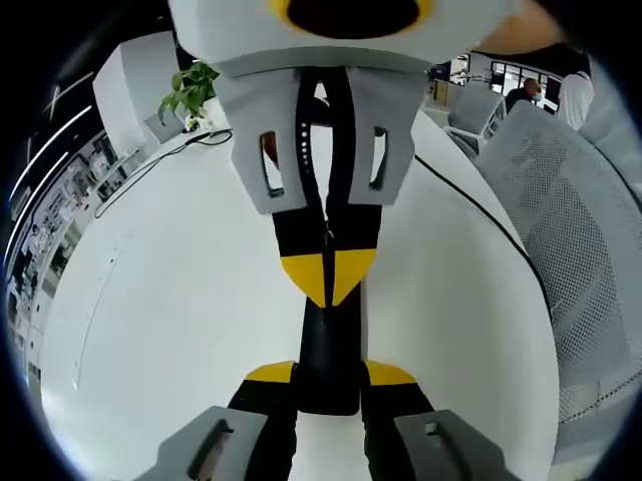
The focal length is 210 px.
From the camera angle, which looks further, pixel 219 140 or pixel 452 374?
pixel 219 140

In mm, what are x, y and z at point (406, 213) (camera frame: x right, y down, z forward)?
(77, -43, 207)

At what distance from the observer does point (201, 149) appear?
1.504 feet

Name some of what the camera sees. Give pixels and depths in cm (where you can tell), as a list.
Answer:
- potted plant (192, 88)
- white counter (171, 301): 16.8 cm
- black remote control (330, 357): 12.8 cm
- black cable (480, 207)

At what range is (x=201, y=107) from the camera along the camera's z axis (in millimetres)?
432

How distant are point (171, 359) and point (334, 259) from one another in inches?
6.68

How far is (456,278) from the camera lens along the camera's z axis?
0.508ft

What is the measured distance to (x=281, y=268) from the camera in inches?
7.13

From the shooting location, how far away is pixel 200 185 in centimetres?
30.8

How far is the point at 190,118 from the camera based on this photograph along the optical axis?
2.245 ft

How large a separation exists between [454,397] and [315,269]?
134mm

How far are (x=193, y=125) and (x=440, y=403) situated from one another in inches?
45.48

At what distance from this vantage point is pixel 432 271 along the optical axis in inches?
6.38

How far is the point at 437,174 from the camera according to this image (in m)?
0.251

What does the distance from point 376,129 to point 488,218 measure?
0.193 meters

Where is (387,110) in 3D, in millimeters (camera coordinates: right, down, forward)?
(24, -64, 75)

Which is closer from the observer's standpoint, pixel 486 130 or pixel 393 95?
pixel 393 95

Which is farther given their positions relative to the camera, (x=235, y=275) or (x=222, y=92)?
(x=235, y=275)
